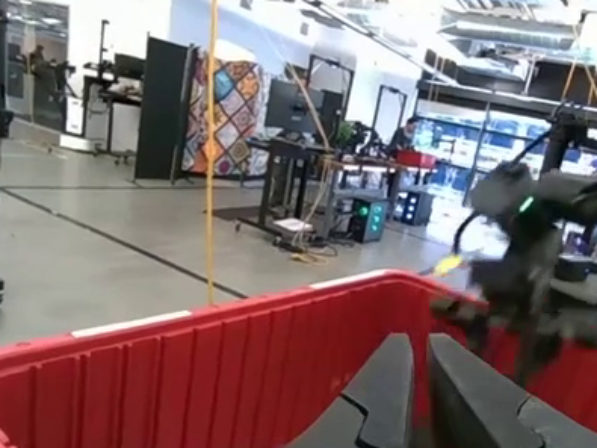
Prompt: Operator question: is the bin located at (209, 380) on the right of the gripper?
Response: No.

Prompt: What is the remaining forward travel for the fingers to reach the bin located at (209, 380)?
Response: 0.292 m.

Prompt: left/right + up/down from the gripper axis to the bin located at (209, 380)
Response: Left: 0.163 m / down: 0.201 m.

